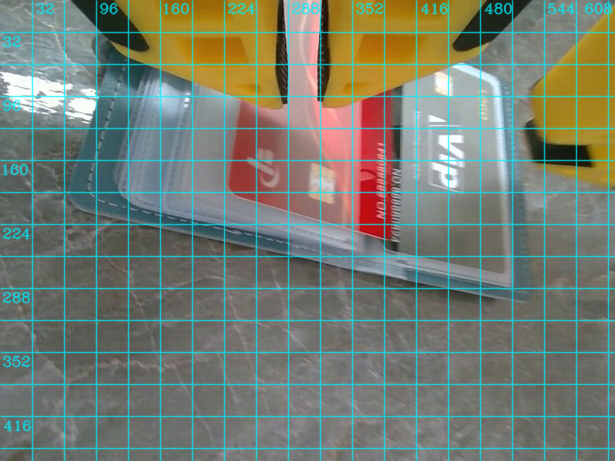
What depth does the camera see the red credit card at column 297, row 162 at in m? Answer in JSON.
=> {"answer_m": 0.108}
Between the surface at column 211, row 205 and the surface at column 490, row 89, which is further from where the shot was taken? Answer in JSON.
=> {"answer": "surface at column 490, row 89"}
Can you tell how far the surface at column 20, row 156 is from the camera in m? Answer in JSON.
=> {"answer_m": 0.090}
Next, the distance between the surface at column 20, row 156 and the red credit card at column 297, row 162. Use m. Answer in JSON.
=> {"answer_m": 0.069}
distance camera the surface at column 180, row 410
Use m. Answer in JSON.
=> {"answer_m": 0.091}
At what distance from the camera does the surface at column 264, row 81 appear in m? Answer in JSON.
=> {"answer_m": 0.074}
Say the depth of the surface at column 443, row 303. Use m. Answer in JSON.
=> {"answer_m": 0.136}
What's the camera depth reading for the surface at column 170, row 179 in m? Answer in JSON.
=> {"answer_m": 0.093}
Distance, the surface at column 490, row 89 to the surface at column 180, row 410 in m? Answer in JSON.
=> {"answer_m": 0.170}
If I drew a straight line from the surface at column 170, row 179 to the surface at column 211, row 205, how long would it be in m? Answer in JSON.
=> {"answer_m": 0.012}
